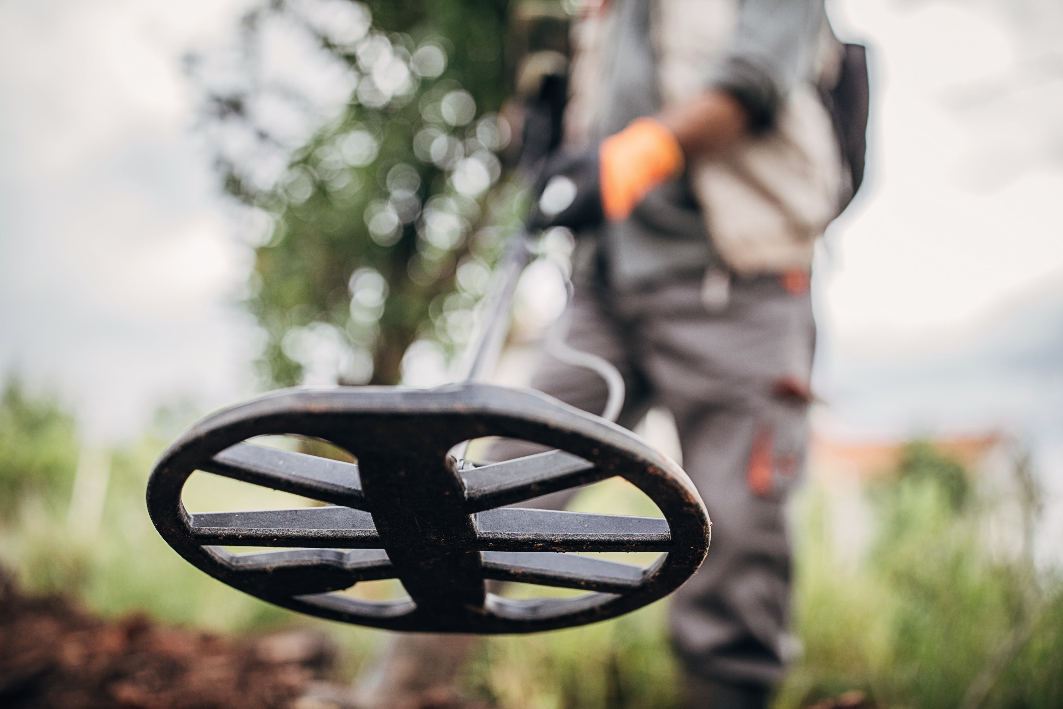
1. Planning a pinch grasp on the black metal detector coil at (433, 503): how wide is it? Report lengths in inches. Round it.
9 inches
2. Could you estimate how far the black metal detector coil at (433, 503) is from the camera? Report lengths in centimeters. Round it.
42 centimeters
